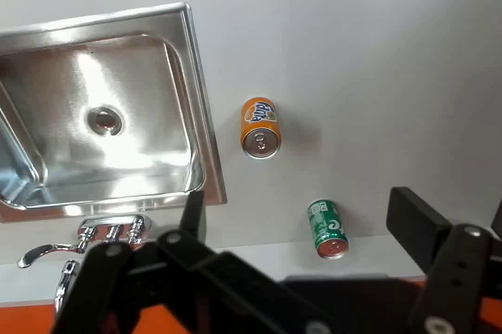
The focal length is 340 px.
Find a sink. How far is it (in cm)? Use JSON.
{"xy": [141, 103], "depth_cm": 66.7}
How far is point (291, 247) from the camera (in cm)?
73.8
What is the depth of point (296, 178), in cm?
63.8
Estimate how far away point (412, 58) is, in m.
0.504
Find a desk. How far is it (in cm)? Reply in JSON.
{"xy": [374, 116], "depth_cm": 55.8}
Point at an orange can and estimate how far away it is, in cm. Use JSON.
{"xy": [260, 128], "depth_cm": 47.7}
